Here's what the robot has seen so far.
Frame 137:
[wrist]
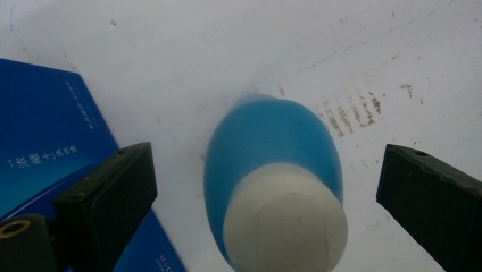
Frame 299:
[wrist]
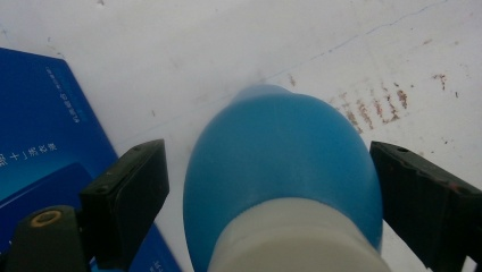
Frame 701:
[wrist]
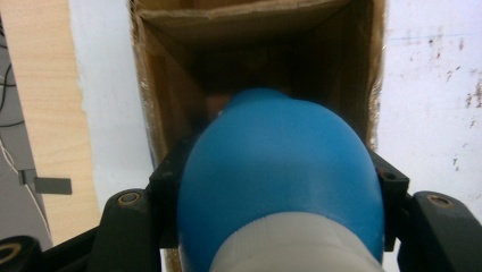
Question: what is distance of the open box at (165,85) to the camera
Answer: ~118 mm.

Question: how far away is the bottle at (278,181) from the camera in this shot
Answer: ~62 mm.

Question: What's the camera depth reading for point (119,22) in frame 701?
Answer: ~260 mm.

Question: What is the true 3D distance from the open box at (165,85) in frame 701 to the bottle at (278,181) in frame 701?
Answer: ~81 mm.

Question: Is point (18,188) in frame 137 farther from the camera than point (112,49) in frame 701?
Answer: No.

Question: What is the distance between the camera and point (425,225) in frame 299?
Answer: ~71 mm.

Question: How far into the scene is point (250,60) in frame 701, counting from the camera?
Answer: ~262 mm.

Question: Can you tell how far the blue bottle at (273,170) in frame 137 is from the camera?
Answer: ~69 mm.

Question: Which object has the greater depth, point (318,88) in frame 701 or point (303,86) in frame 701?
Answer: Point (303,86) in frame 701.

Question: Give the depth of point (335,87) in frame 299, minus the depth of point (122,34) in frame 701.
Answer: -41 mm.

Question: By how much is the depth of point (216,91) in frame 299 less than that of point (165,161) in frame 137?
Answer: 36 mm.

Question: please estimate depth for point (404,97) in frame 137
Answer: ~264 mm.

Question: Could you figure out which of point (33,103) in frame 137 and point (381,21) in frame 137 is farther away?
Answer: Point (381,21) in frame 137.

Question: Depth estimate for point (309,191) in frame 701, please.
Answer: ~62 mm.

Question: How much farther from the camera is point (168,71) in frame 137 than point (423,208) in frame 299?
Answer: 171 mm.

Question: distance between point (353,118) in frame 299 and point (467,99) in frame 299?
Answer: ~105 mm.

